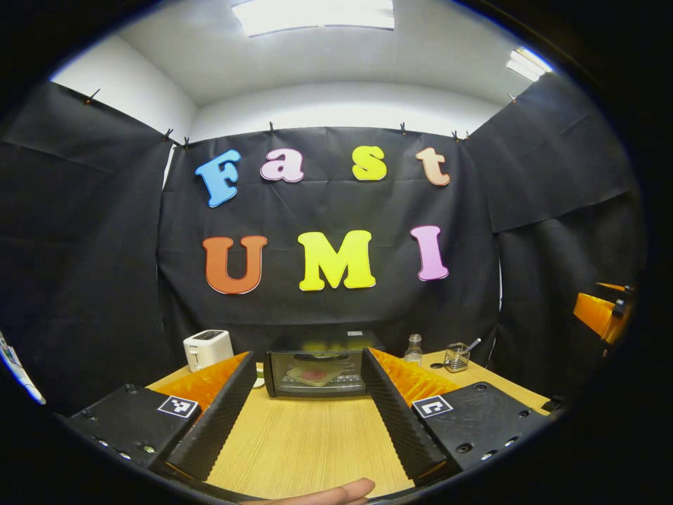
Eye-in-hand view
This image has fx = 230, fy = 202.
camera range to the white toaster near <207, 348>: 58.4 cm
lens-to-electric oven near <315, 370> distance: 52.5 cm
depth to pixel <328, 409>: 45.4 cm
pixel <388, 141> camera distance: 106.4 cm
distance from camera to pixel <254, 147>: 103.0 cm
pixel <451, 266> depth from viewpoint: 94.0 cm
